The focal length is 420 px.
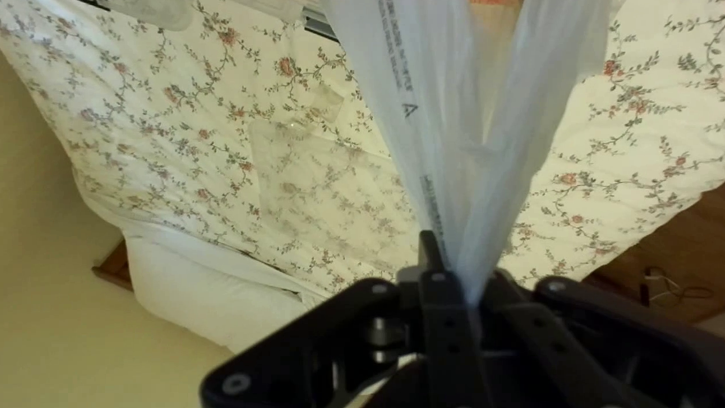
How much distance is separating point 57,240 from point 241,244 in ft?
2.944

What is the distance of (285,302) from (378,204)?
1.969 feet

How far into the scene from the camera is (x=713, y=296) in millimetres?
1924

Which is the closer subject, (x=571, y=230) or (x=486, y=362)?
(x=486, y=362)

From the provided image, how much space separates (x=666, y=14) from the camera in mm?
513

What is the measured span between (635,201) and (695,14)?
13.30 inches

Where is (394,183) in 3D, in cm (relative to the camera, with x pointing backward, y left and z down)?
(-95.4, -7.3, -4.5)

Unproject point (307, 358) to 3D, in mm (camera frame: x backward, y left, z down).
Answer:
(-93, 12, 34)

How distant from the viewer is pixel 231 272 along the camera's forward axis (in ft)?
4.622

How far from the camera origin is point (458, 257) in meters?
0.139

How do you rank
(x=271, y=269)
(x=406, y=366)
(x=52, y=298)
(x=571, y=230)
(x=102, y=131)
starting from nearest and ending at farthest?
(x=406, y=366), (x=571, y=230), (x=102, y=131), (x=271, y=269), (x=52, y=298)

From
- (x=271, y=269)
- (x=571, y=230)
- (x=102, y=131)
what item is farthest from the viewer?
(x=271, y=269)

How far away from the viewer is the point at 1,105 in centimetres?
121.4

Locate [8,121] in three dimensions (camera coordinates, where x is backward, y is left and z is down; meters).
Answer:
(-1.264, 1.044, -0.244)

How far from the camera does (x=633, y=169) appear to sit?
0.695 meters

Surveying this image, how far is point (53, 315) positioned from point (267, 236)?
37.15 inches

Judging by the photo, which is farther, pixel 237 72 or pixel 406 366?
pixel 237 72

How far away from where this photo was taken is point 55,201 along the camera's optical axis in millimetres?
1626

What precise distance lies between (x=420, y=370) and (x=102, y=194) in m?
1.638

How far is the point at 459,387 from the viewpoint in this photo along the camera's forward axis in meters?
0.075

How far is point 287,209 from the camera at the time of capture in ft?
3.835

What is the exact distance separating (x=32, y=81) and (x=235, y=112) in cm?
57.9

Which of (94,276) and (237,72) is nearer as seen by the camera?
(237,72)
